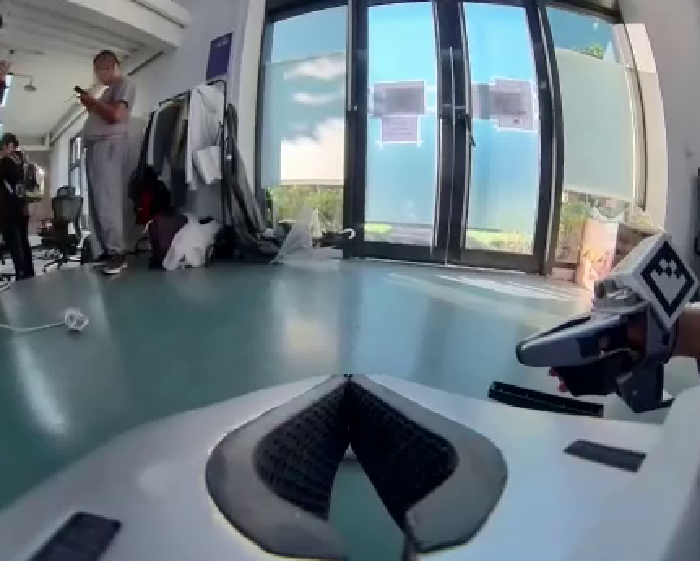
How far is the spot at <445, 51> from me, looking through this camera? Answer in a sentence. -> Relative to the camera, the spot at <445, 51> sits at a depth of 1.38 meters.
What distance is the spot at <299, 217> from the camera at? Answer in a sentence. -> In camera coordinates, the spot at <299, 217> has a depth of 1.87 meters.
0.8 meters: is the spot at <476, 52> farther than that from the camera? (Y/N) -> Y
Under 0.4 meters from the camera, the spot at <129, 322>? (Y/N) -> N
Quick check: how far is the spot at <476, 52> from the spot at <298, 86>? Answer in a sentence. -> The estimated distance from the spot at <298, 86> to the spot at <476, 52> is 1.55 meters.
